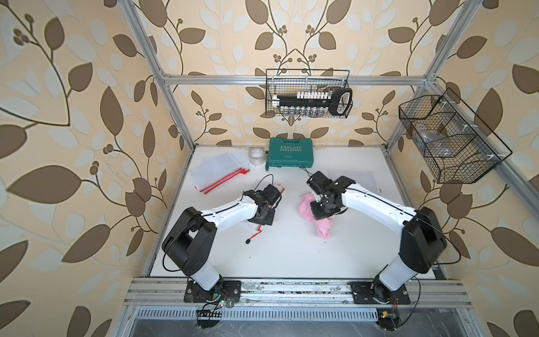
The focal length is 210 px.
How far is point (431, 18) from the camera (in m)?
0.76
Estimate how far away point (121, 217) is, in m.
0.73
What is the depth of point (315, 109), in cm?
87.8
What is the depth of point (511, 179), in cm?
57.7
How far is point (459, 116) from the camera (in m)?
0.74
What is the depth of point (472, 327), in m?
0.69
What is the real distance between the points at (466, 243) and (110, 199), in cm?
126.3
